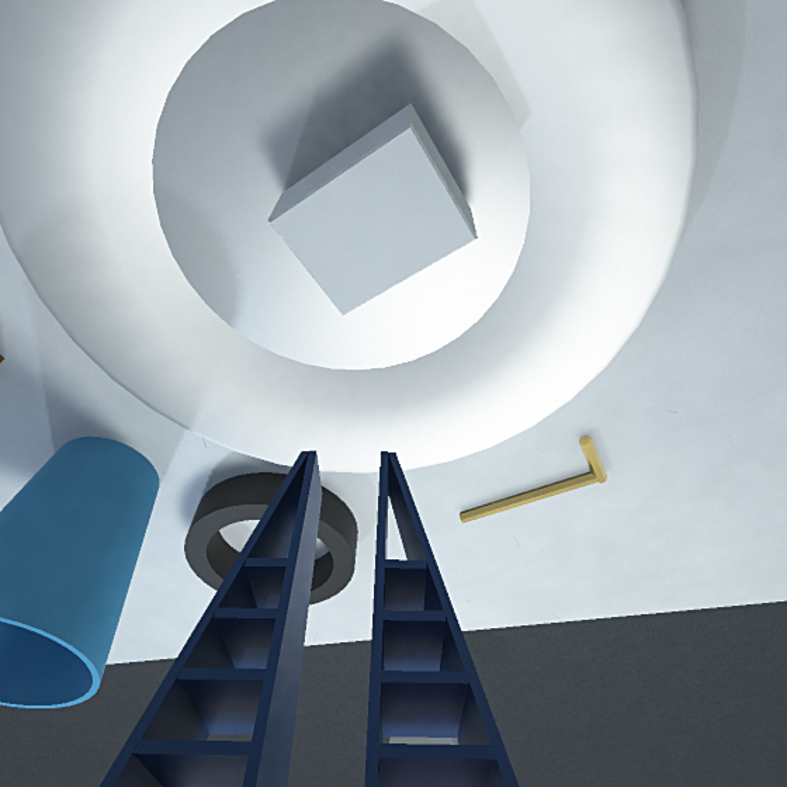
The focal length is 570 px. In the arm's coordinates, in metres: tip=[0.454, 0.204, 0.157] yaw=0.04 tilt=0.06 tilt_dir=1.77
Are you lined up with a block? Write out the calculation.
Block: at (375, 212)
Where the gripper would land: (375, 250)
Offset right in the picture ≈ 0.001 m
Offset up in the picture ≈ 0.014 m
Picture right, in the arm's axes = (cos(yaw), sin(yaw)) = (cos(0.04), sin(0.04)) = (0.999, 0.040)
Picture up, in the arm's axes = (-sin(yaw), cos(yaw)) = (-0.040, 0.999)
Move = offset right * picture right + offset up * picture up = 0.001 * (0.999, 0.040) + 0.014 * (-0.040, 0.999) = (0.000, 0.014) m
New position = tip + move = (0.454, 0.204) + (0.000, 0.014) = (0.454, 0.218) m
Distance to move = sqrt(0.000^2 + 0.014^2) = 0.014 m
Lined up (within 0.02 m)? 0.014 < 0.02, so yes
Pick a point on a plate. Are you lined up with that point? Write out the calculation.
Plate: at (271, 94)
Where the gripper would land: (375, 250)
Offset right in the picture ≈ -0.037 m
Offset up in the picture ≈ 0.045 m
Picture right, in the arm's axes = (cos(yaw), sin(yaw)) = (cos(0.04), sin(0.04)) = (0.999, 0.040)
Picture up, in the arm's axes = (-sin(yaw), cos(yaw)) = (-0.040, 0.999)
Move = offset right * picture right + offset up * picture up = -0.037 * (0.999, 0.040) + 0.045 * (-0.040, 0.999) = (-0.039, 0.043) m
New position = tip + move = (0.454, 0.204) + (-0.039, 0.043) = (0.415, 0.247) m
Distance to move = sqrt((-0.039)^2 + 0.043^2) = 0.058 m
Lined up (within 0.02 m)? 0.058 >= 0.02, so no
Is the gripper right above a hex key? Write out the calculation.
Hex key: at (547, 489)
Where the gripper would land: (375, 250)
Offset right in the picture ≈ 0.093 m
Offset up in the picture ≈ -0.158 m
Picture right, in the arm's axes = (cos(yaw), sin(yaw)) = (cos(0.04), sin(0.04)) = (0.999, 0.040)
Picture up, in the arm's axes = (-sin(yaw), cos(yaw)) = (-0.040, 0.999)
Move = offset right * picture right + offset up * picture up = 0.093 * (0.999, 0.040) + (-0.158) * (-0.040, 0.999) = (0.099, -0.154) m
New position = tip + move = (0.454, 0.204) + (0.099, -0.154) = (0.553, 0.050) m
Distance to move = sqrt(0.099^2 + (-0.154)^2) = 0.183 m
Lined up (within 0.02 m)? 0.183 >= 0.02, so no
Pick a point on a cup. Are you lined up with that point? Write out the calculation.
Cup: at (69, 569)
Where the gripper would land: (375, 250)
Offset right in the picture ≈ -0.134 m
Offset up in the picture ≈ -0.128 m
Picture right, in the arm's axes = (cos(yaw), sin(yaw)) = (cos(0.04), sin(0.04)) = (0.999, 0.040)
Picture up, in the arm's axes = (-sin(yaw), cos(yaw)) = (-0.040, 0.999)
Move = offset right * picture right + offset up * picture up = -0.134 * (0.999, 0.040) + (-0.128) * (-0.040, 0.999) = (-0.129, -0.133) m
New position = tip + move = (0.454, 0.204) + (-0.129, -0.133) = (0.325, 0.071) m
Distance to move = sqrt((-0.129)^2 + (-0.133)^2) = 0.185 m
Lined up (within 0.02 m)? 0.185 >= 0.02, so no
